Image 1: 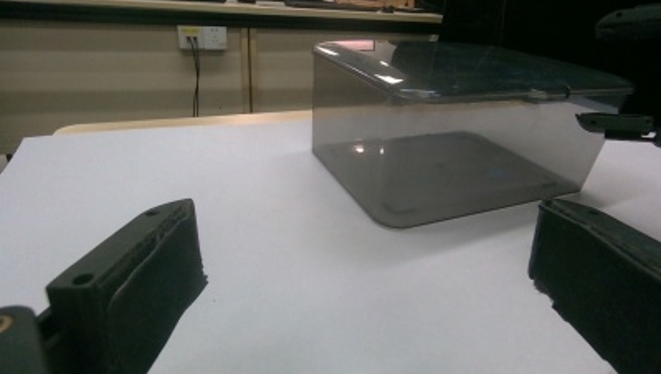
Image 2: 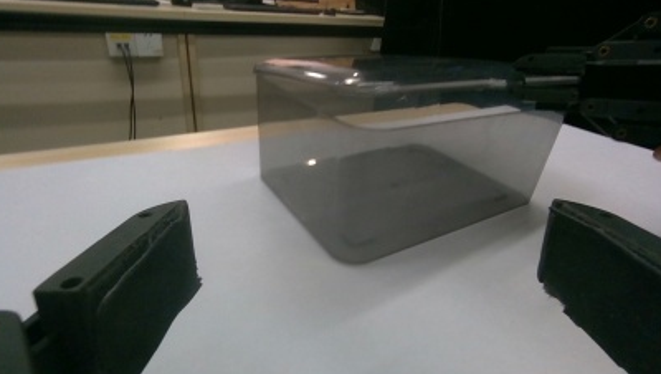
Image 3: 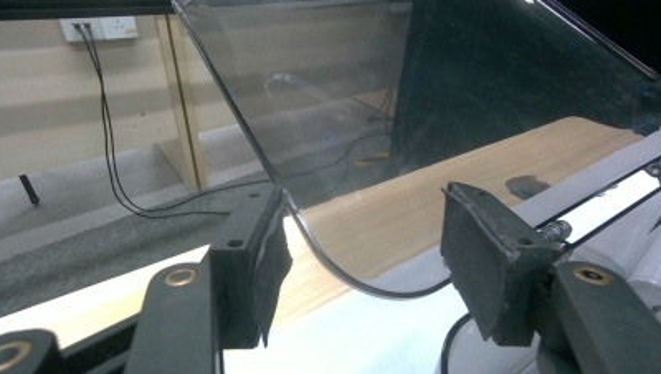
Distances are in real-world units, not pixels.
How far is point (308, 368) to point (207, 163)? 151.0 cm
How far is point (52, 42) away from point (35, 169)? 37.7 cm
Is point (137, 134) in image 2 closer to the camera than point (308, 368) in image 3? nope
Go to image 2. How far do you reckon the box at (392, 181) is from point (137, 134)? 140.1 cm
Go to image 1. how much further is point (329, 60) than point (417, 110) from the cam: 7.5 cm
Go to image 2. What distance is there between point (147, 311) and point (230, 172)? 28.9 cm
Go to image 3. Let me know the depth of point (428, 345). 18.4 cm
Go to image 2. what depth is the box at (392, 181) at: 22.2 cm
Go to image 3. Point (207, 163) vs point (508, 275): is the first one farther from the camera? yep
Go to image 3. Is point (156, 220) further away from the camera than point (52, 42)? yep
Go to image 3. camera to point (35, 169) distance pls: 103.6 cm
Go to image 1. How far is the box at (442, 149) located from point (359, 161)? 6.3 cm
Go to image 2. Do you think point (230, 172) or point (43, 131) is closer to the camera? point (230, 172)
